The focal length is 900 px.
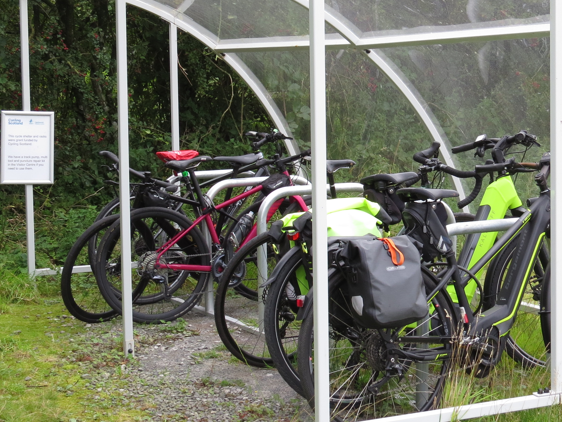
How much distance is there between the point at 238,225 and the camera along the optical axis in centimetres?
522

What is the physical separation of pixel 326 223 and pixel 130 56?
5220 mm

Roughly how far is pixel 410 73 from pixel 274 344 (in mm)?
2134

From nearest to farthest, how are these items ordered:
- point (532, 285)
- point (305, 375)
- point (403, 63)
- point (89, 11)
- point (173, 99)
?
point (305, 375) → point (532, 285) → point (403, 63) → point (173, 99) → point (89, 11)

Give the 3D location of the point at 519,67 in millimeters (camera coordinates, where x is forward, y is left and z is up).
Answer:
(4237, -1141, 685)

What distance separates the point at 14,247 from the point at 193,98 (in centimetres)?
229

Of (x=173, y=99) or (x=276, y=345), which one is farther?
(x=173, y=99)

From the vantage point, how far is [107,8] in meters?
7.98

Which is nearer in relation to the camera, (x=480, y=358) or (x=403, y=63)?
(x=480, y=358)

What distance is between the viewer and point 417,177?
3.55 metres

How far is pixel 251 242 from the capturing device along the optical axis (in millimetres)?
4351

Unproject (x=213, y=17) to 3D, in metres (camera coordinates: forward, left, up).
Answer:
(5.85, 0.43, 1.24)

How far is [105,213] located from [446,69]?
2142 mm

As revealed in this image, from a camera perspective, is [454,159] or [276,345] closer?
[276,345]

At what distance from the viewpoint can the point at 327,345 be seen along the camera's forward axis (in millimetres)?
3004

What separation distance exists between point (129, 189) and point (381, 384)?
2.24 m

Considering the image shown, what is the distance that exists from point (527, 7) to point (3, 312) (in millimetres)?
3691

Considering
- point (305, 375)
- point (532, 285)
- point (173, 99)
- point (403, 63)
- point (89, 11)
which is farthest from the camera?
point (89, 11)

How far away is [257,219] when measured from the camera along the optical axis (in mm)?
4897

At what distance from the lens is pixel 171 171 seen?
563cm

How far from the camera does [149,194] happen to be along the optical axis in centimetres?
529

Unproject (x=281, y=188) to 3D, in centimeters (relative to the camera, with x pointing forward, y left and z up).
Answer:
(474, 0, 12)

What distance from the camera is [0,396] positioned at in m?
4.09
